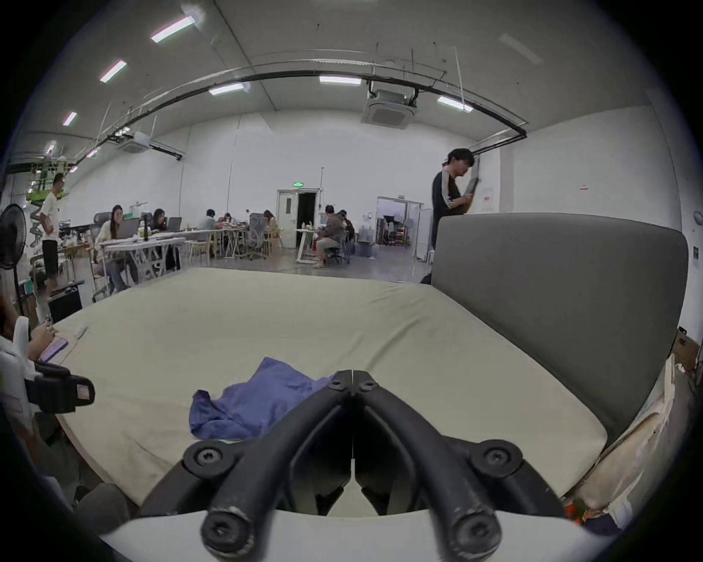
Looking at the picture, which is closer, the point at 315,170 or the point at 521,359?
the point at 521,359

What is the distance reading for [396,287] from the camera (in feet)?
4.336

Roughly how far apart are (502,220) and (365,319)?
0.730m

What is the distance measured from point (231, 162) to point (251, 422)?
332.62 inches

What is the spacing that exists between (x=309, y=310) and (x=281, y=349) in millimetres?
309

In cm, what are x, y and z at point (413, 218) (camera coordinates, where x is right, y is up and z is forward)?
(238.7, 242.1, 753.9)

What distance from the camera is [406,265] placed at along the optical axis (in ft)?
18.992

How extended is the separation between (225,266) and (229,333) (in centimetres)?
381.5

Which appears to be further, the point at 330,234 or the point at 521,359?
the point at 330,234

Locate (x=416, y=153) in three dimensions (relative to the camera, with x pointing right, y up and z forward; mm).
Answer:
(2370, 4671, 6477)

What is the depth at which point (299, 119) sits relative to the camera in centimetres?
583.7

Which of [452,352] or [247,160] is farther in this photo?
[247,160]

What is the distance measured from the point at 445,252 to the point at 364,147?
22.265 ft

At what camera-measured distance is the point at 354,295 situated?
1.117m

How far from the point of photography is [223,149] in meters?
5.799

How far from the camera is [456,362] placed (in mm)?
545

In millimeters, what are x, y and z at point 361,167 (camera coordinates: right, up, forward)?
(338, 3961, 6520)

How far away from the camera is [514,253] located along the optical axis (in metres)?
0.653

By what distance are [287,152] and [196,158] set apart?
386.7 centimetres

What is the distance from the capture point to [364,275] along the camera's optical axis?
408.2cm

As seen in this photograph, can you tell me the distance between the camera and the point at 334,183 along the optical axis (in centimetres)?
660.3

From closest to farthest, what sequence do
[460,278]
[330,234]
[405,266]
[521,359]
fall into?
[521,359], [460,278], [330,234], [405,266]

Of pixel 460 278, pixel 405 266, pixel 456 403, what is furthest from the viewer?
pixel 405 266
